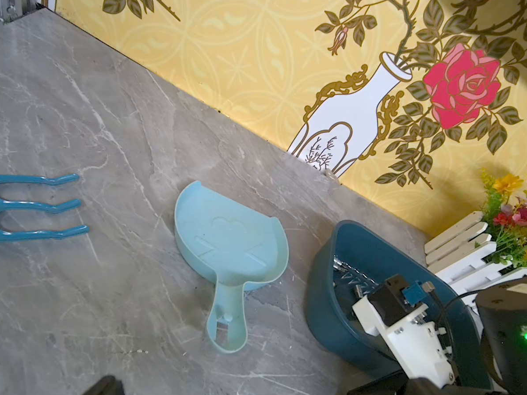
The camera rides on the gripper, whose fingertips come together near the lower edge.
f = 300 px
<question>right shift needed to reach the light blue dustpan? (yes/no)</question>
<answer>No.</answer>
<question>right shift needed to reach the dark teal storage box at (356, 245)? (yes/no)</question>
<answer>Yes.</answer>
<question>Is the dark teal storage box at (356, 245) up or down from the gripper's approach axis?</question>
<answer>Go down.</answer>
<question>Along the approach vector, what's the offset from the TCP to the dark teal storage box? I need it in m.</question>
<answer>0.306 meters in the pointing direction.</answer>
